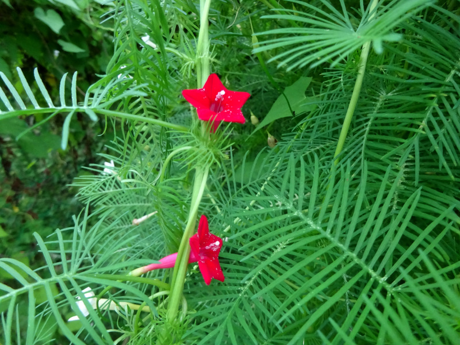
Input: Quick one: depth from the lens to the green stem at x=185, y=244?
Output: 112mm
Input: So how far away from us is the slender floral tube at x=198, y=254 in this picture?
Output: 111mm
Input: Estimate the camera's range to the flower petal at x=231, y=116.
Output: 111mm
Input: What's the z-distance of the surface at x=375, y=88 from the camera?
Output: 123mm
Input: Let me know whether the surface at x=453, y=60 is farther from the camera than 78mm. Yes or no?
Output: yes
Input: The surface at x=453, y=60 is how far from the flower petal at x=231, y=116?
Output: 65mm
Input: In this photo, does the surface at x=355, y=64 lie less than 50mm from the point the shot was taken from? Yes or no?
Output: no
